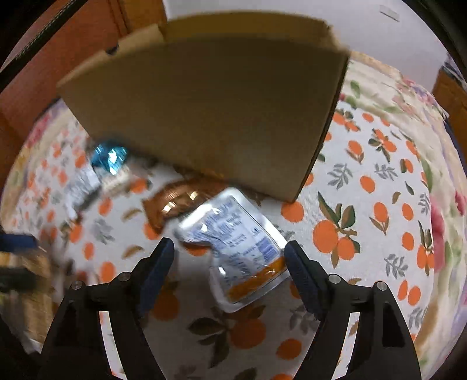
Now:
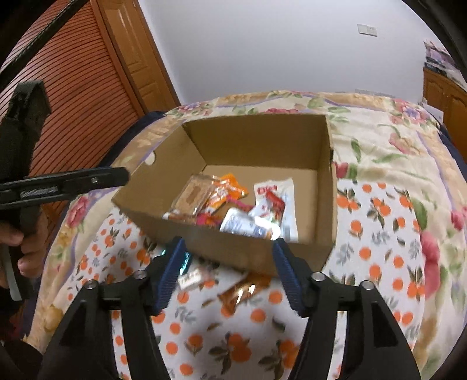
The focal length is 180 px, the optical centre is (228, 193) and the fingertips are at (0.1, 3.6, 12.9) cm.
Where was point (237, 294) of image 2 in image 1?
[167, 201]
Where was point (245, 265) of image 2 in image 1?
[191, 164]
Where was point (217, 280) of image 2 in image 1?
[149, 182]
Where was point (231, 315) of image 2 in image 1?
[157, 235]
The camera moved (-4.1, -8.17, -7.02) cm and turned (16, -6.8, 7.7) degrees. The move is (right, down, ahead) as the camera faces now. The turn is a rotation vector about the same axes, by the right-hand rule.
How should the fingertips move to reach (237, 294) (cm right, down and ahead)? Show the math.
Same point in image 1: (167, 201)
Lens distortion: significant, but it mostly cancels in the depth
Without the rotation = (167, 201) rotated by (-16, 6.8, -7.7) degrees = (192, 259)
Parallax in x = 192 - 237 = -45 px
Pixels from centre = 192 - 228 = -36 px
Depth = (focal length × move right - pixels from centre × move ahead) / parallax = (180 × (-4.1) - (-36) × (-7.02)) / (-45) = (-738 - 252.72) / (-45) = -990.72 / (-45) = 22.0 cm
Right of the camera ≈ 1.2 cm
Down from the camera ≈ 13.8 cm
From the fingertips = (right, down, depth) - fingertips = (1.2, 13.8, 22.0) - (0.1, 3.6, 12.9) = (1.1, 10.2, 9.1) cm
Would closing now pinch that exact spot? no
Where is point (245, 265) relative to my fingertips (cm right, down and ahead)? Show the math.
Same point in image 1: (191, 164)
Lens distortion: too large to triangulate
Depth ≈ 22.4 cm
Right of the camera ≈ 2.2 cm
Down from the camera ≈ 9.5 cm
From the fingertips = (right, down, depth) - fingertips = (2.2, 9.5, 22.4) - (0.1, 3.6, 12.9) = (2.1, 5.9, 9.5) cm
Would closing now pinch that exact spot? no
